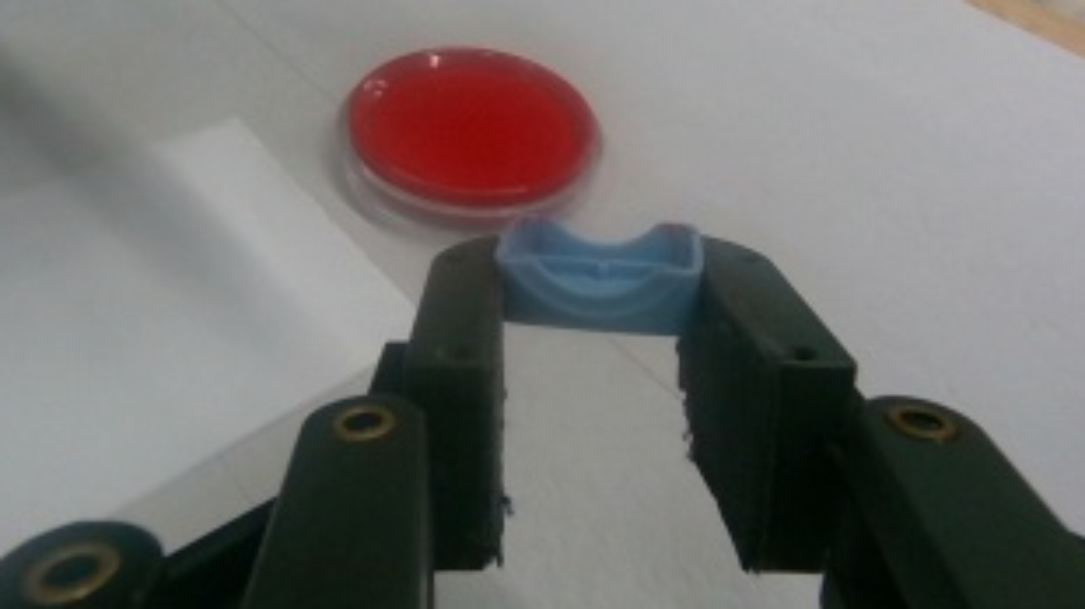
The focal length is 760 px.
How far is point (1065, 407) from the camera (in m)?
0.200
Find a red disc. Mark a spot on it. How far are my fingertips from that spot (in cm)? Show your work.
Where the fingertips would meet: pixel (587, 302), depth ~ 11.2 cm
Red disc: pixel (474, 120), depth ~ 23.4 cm
Ahead = object depth - fingertip depth = 23.4 - 11.2 = 12.2 cm
Right of the fingertips ~ -2.5 cm
Down from the fingertips ~ -4.9 cm
Distance = sqrt(ahead**2 + right**2 + down**2) = sqrt(12.2**2 + (-2.5)**2 + (-4.9)**2) = 13.4 cm
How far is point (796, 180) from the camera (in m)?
0.254
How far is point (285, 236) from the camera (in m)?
0.208
